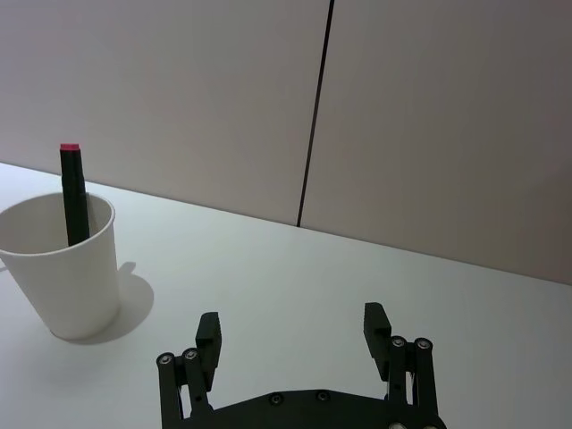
* **estimated depth of the spot at pixel column 156, row 339:** 33.2 cm.
* **the spot at pixel column 28, row 147 ↔ the spot at pixel column 156, row 339 distance:** 40.5 cm.
* **depth to the spot at pixel column 336, row 357:** 33.7 cm.
* **farther one between the spot at pixel column 415, row 127 and the spot at pixel column 101, row 169:** The spot at pixel column 101, row 169.
* **the spot at pixel column 61, row 107 z distance from camera:** 48.1 cm.
* **distance the spot at pixel column 101, row 169 to the spot at pixel column 61, row 107:** 9.7 cm.
* **the spot at pixel column 337, row 283 z distance from camera:** 41.0 cm.
